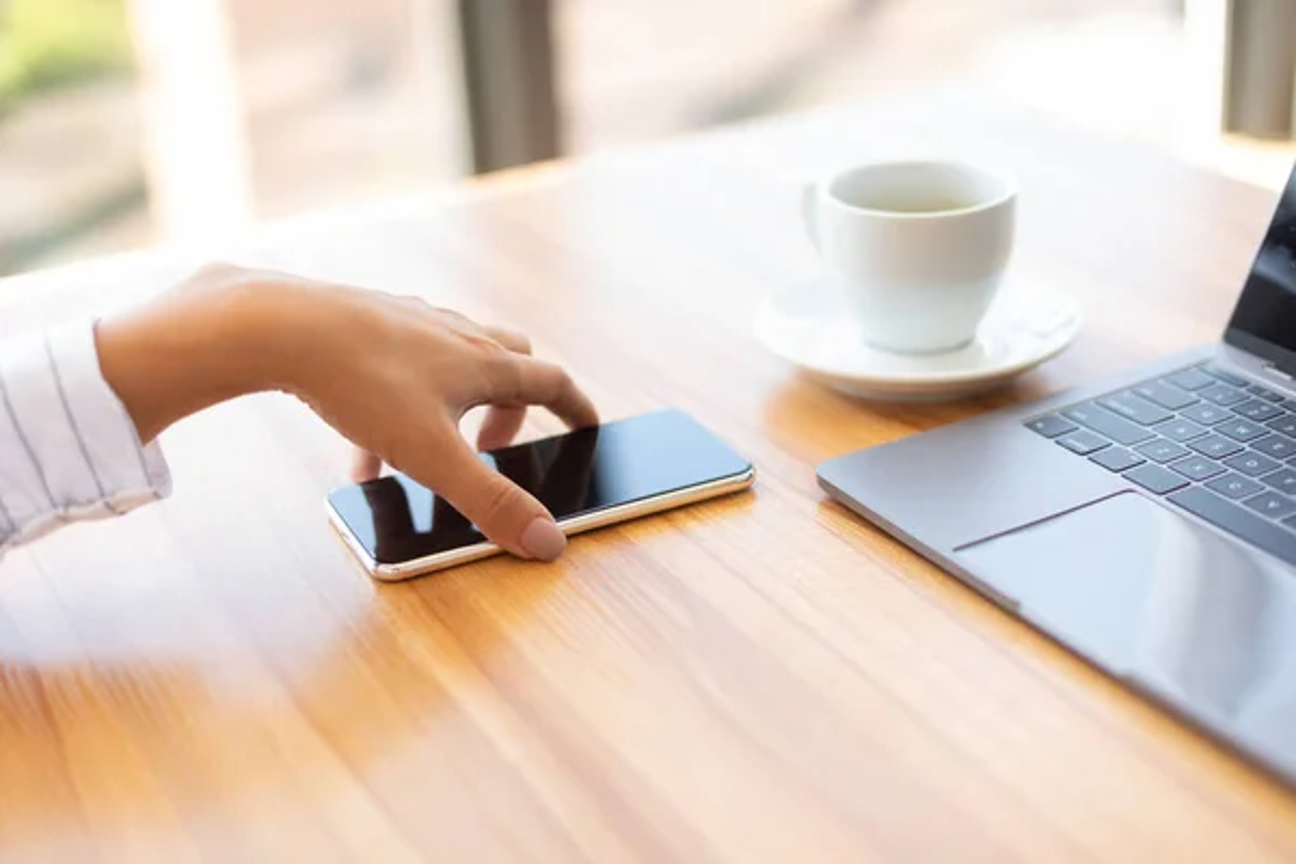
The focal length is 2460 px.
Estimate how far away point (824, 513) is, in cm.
92.1
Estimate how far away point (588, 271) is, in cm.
115.4
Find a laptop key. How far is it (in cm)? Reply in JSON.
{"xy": [1107, 424], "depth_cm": 95.1}
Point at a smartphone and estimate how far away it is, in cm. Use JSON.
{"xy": [554, 480], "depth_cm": 93.5}
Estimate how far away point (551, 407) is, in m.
0.969
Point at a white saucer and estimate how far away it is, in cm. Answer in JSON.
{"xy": [914, 376], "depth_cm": 98.5}
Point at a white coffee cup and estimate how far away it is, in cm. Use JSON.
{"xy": [914, 249], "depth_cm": 97.8}
